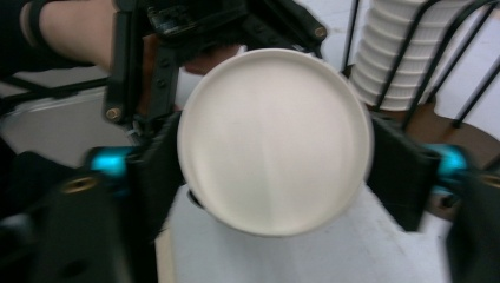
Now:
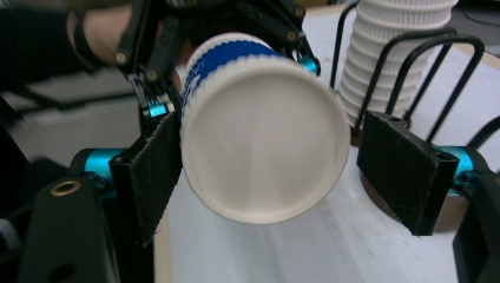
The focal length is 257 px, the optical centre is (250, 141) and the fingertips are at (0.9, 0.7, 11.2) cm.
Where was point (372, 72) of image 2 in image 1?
[399, 41]
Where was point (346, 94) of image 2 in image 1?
[364, 69]
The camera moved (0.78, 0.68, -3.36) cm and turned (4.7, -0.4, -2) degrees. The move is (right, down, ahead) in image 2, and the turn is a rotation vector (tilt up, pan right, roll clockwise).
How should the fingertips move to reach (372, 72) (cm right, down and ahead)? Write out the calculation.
Match in image 1: (399, 41)
Lens distortion: small
With the camera's turn undone = (399, 41) rotated by (-4.7, 0.4, 2) degrees = (400, 69)
Parallax in x = 400 − 372 = 28 px
Pixels from centre = 400 − 250 = 150 px
Depth = (focal length × move right − pixels from centre × move ahead) ÷ parallax = (257 × 0.78 − 150 × (-3.36)) ÷ 28 = (200.46 − (-504)) ÷ 28 = 704.46 ÷ 28 = 25.2 cm
Right of the camera = (x − centre x) × depth ÷ focal length = (372 − 250) × 25.2 ÷ 257 = 12.0 cm
Down from the camera = (y − centre y) × depth ÷ focal length = (72 − 141) × 25.2 ÷ 257 = -6.8 cm
From the fingertips = (right, down, depth) − fingertips = (12.0, -6.8, 25.2) − (0.9, 0.7, 11.2) = (11.1, -7.5, 14.0) cm
Between the fingers? no
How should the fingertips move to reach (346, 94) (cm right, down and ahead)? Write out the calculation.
Match in image 1: (364, 69)
Lens distortion: small
With the camera's turn undone = (364, 69) rotated by (-4.7, 0.4, 2) degrees = (366, 95)
Parallax in x = 366 − 346 = 20 px
Pixels from centre = 366 − 250 = 116 px
Depth = (focal length × move right − pixels from centre × move ahead) ÷ parallax = (257 × 0.78 − 116 × (-3.36)) ÷ 20 = (200.46 − (-389.76)) ÷ 20 = 590.22 ÷ 20 = 29.5 cm
Right of the camera = (x − centre x) × depth ÷ focal length = (346 − 250) × 29.5 ÷ 257 = 11.0 cm
Down from the camera = (y − centre y) × depth ÷ focal length = (94 − 141) × 29.5 ÷ 257 = -5.4 cm
From the fingertips = (right, down, depth) − fingertips = (11.0, -5.4, 29.5) − (0.9, 0.7, 11.2) = (10.1, -6.1, 18.3) cm
Between the fingers? no
